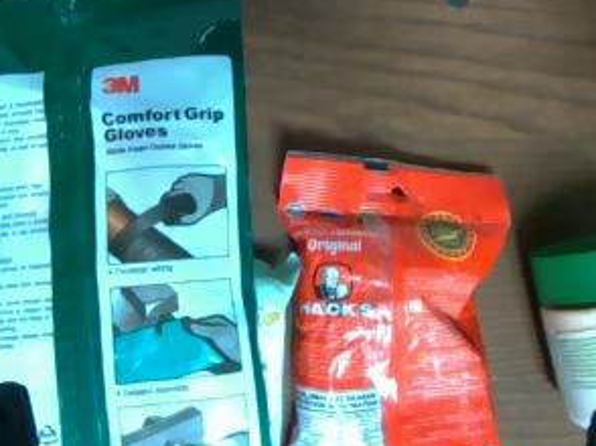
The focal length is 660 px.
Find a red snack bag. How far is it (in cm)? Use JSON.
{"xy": [396, 226], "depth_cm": 30.4}
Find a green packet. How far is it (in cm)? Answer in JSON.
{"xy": [98, 240], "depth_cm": 26.9}
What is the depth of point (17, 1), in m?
0.296
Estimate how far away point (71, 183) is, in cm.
27.3
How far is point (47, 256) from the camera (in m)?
0.271
